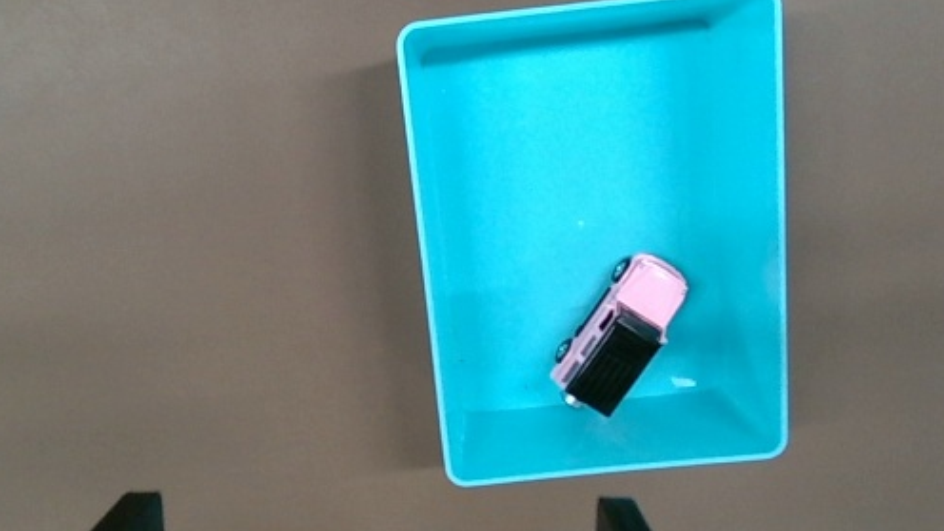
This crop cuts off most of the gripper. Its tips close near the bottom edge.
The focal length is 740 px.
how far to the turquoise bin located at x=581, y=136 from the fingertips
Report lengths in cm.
approximately 44.1 cm
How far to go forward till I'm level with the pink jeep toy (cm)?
approximately 36.9 cm
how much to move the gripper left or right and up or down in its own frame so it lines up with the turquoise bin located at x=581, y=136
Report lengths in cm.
right: 12.5 cm, up: 9.6 cm
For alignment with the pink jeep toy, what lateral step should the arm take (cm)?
right: 14.2 cm
